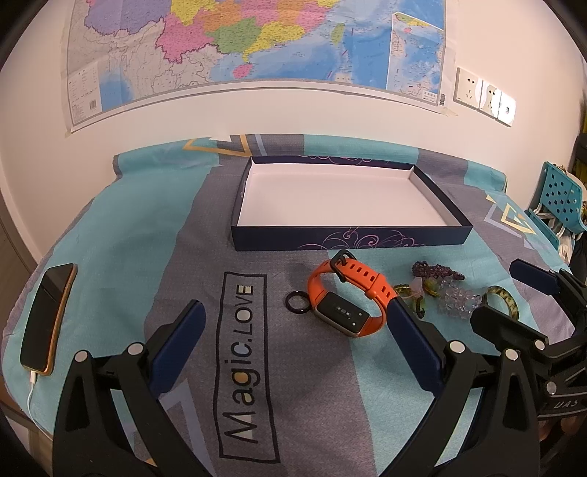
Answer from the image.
(1) What's the distance from my viewpoint to the orange rubbery watch at (347, 297)? No need to be exact. Tell me briefly.
Solution: Approximately 19 centimeters.
(2) Which has more distance from the camera: the printed cloth at (140, 235) or the spot at (356, 104)? Tell me briefly.
Solution: The spot at (356, 104) is the more distant one.
(3) Does the rectangular navy cardboard box at (349, 240) fall at a range of less than 32 centimeters from the camera?
Solution: Yes
(4) How far is the spot at (259, 279) located from the orange rubbery watch at (347, 297)? No need to be exact. Tell me briefly.
Solution: Around 8 centimeters.
